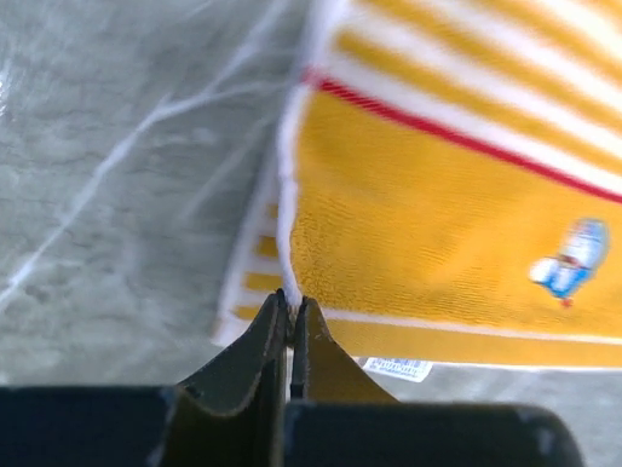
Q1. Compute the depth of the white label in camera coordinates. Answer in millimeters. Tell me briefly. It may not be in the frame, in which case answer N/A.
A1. I'd estimate 254 mm.

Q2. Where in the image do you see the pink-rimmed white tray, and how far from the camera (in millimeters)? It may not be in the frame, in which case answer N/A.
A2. N/A

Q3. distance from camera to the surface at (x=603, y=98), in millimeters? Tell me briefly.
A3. Approximately 199 mm.

